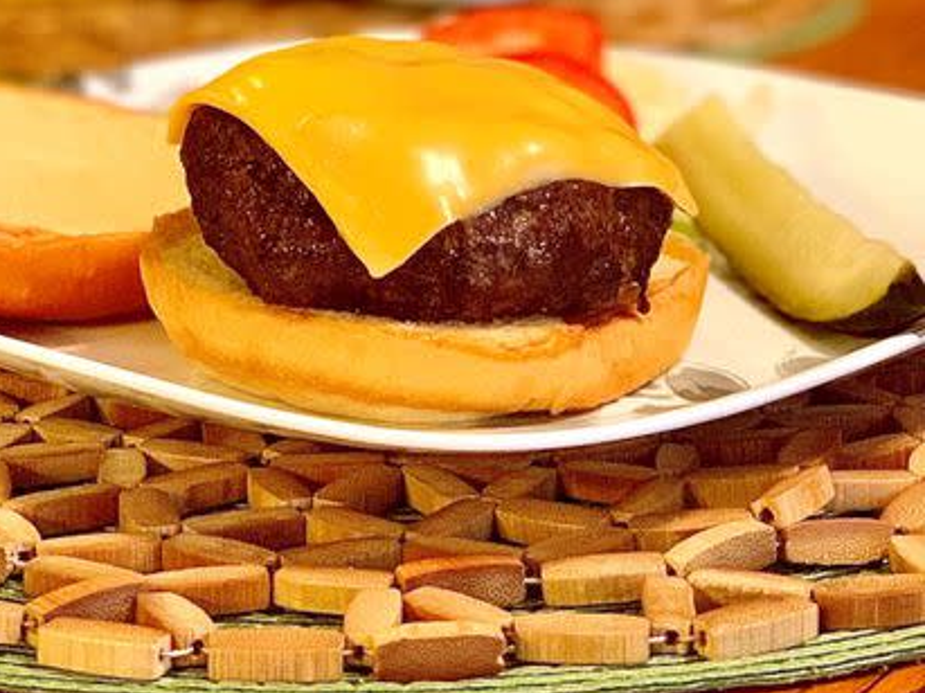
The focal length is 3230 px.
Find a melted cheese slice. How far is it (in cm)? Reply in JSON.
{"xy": [424, 136], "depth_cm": 59.2}
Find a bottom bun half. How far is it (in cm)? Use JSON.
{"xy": [412, 352], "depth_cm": 59.3}
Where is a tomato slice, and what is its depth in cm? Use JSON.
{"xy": [523, 32], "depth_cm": 82.5}
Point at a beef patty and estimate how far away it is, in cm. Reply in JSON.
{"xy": [448, 271], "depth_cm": 59.3}
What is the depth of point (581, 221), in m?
0.60
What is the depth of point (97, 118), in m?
0.72
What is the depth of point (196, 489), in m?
0.60
